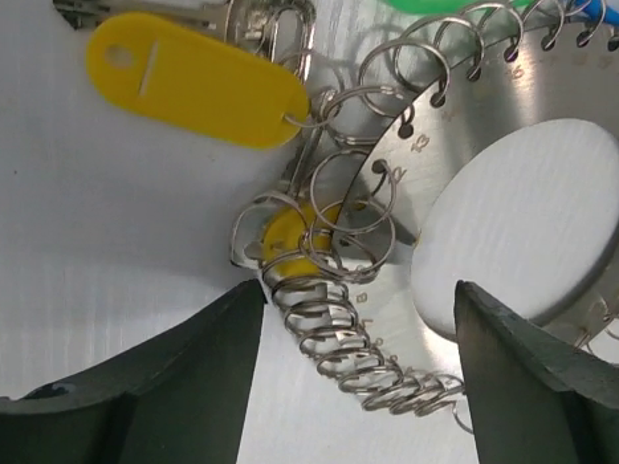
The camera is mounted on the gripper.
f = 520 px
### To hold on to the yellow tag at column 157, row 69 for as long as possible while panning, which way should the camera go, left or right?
left

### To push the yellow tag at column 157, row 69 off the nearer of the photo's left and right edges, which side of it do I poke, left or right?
right

